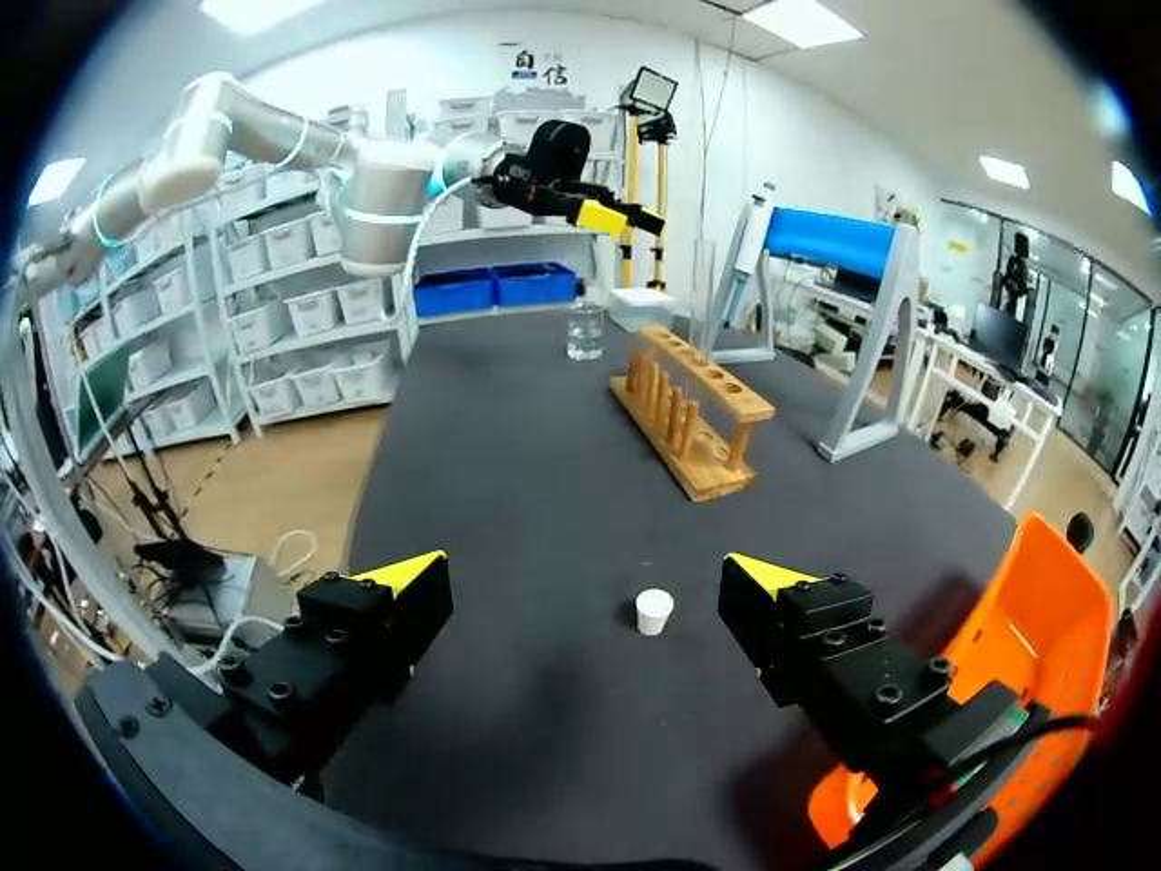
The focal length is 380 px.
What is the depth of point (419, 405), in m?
0.475
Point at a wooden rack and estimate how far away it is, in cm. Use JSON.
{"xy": [708, 463], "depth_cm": 34.8}
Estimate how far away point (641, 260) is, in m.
2.483
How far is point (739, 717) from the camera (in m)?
0.156
